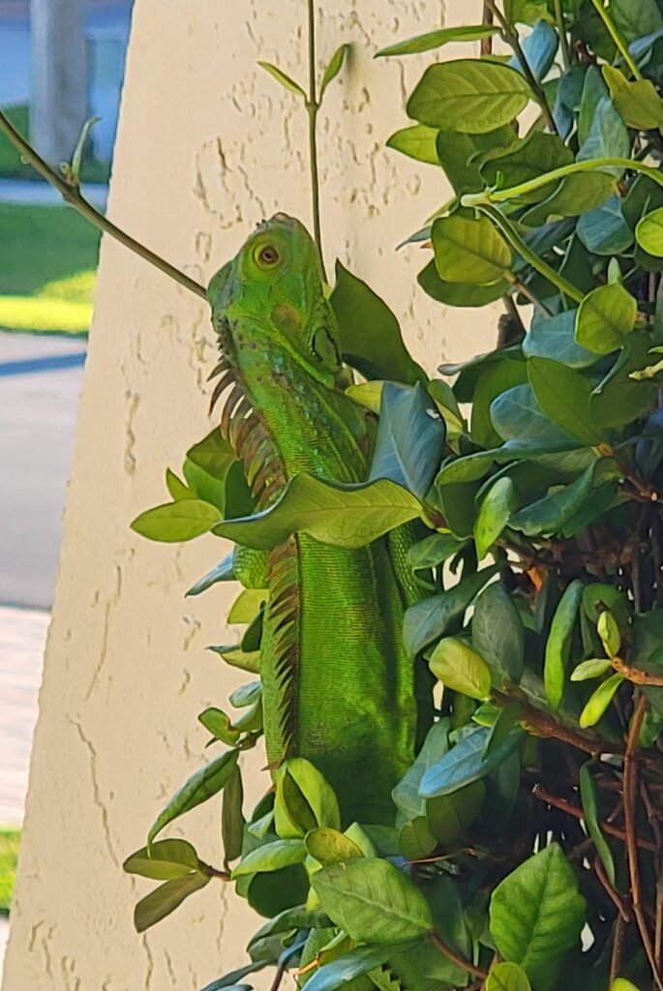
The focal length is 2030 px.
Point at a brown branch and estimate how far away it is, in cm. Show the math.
Pixel: (456, 956)
Edges: (428, 935), (485, 979)
Apparent span = √((485 - 428)² + (979 - 935)²) = 72 px
Actual span ≈ 3.2 cm
Distance from the camera = focal length × actual span / apparent span = 2030 × 3.2 / 72 = 90.2 cm
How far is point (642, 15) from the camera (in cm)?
91.2
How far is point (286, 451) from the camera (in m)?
1.044
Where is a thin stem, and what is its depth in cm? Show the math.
Pixel: (529, 253)
Edges: (479, 203), (579, 302)
Apparent span = √((579 - 479)² + (302 - 203)²) = 141 px
Actual span ≈ 6.0 cm
Distance from the camera = focal length × actual span / apparent span = 2030 × 6.0 / 141 = 86.4 cm
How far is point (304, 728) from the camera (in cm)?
105.4
